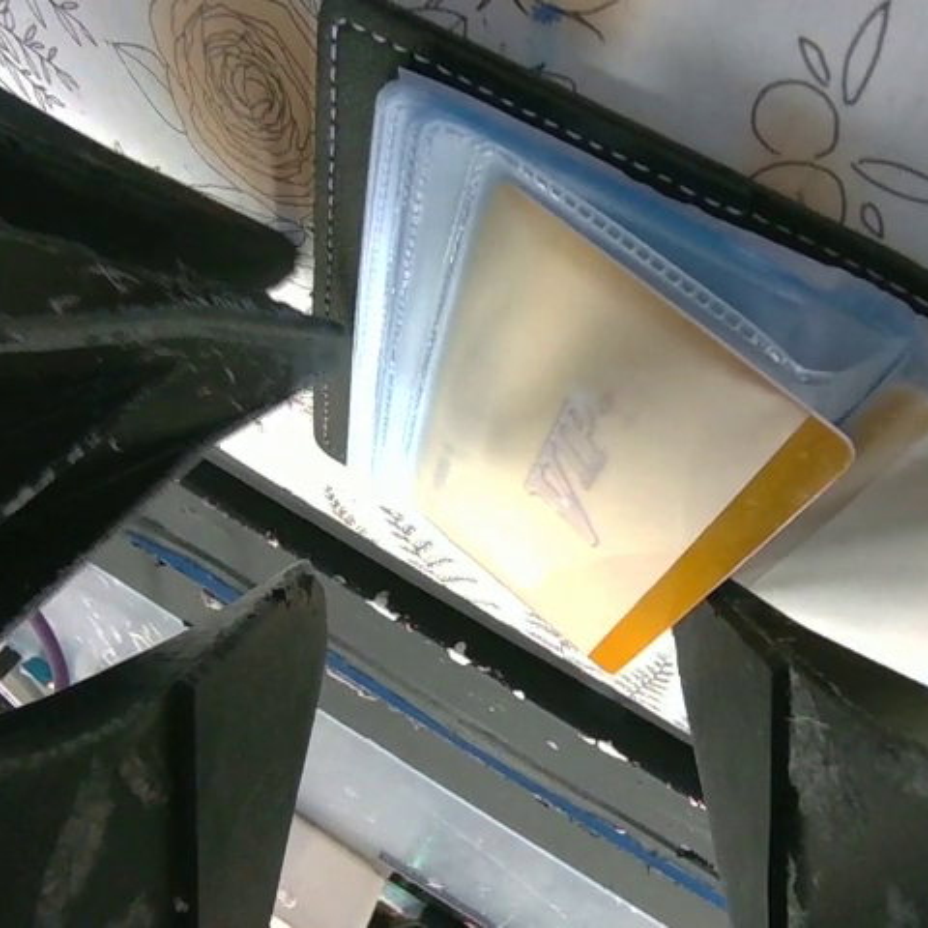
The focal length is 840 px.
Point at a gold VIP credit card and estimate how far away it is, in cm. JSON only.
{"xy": [623, 455], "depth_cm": 11.9}
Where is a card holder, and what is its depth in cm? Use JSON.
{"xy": [377, 43], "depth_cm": 10.6}
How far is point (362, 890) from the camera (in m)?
0.577
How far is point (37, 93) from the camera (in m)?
0.151
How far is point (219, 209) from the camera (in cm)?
13.0
